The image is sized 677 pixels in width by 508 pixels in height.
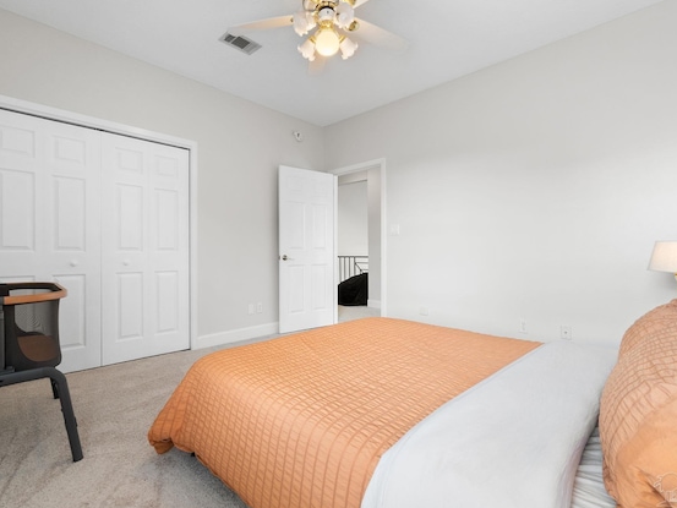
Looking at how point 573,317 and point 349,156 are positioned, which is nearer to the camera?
point 573,317

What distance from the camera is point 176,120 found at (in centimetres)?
321

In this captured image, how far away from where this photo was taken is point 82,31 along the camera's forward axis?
2558 mm

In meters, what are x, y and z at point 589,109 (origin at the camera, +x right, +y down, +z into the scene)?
(1.98, -1.15, 2.64)

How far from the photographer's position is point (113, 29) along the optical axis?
255cm

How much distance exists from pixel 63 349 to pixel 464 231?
370cm

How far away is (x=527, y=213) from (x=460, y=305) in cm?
105

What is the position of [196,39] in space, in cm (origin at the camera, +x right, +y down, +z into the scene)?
(-119, -178, 269)

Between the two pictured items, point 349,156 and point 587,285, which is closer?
point 587,285

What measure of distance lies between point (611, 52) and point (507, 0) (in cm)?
96

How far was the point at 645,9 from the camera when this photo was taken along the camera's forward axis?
2412 mm

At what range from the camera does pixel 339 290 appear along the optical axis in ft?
20.4

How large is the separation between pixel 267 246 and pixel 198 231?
846 mm

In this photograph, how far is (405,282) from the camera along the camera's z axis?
378 cm

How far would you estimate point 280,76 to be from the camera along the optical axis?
326 centimetres

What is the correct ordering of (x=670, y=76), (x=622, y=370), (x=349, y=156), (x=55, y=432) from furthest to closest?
(x=349, y=156), (x=670, y=76), (x=55, y=432), (x=622, y=370)

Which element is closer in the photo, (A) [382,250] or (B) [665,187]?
(B) [665,187]

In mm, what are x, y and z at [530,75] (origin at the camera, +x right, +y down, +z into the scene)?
(1689, -1579, 2928)

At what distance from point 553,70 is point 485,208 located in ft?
4.09

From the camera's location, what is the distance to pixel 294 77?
3286mm

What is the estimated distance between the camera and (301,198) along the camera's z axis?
13.7 feet

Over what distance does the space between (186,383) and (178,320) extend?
2.05 meters

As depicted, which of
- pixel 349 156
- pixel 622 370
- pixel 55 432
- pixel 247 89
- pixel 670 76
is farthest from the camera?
pixel 349 156
